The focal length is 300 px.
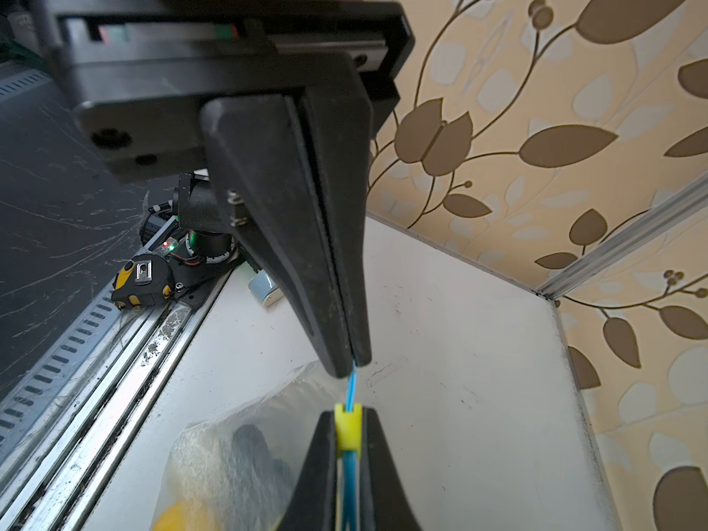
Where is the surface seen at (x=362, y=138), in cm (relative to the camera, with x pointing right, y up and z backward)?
(0.2, 3.4, -8.4)

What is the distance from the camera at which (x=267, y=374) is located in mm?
417

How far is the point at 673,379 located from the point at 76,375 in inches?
34.62

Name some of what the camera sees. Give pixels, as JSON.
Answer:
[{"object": "zipper", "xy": [352, 386]}]

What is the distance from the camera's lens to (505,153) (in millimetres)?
598

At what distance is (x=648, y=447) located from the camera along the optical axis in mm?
517

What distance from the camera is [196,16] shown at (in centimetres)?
7.1

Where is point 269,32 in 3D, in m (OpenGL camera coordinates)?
(-0.024, 0.061, -0.081)

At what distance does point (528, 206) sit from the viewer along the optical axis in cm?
67.1

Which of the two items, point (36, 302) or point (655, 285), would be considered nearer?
point (36, 302)

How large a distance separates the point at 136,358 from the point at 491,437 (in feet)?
1.751

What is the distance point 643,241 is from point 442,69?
546 millimetres

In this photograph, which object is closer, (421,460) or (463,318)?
(421,460)

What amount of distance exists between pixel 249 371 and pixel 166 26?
0.403 metres

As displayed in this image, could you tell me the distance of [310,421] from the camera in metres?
0.405

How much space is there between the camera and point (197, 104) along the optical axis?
6.9cm

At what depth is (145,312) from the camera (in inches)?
15.58
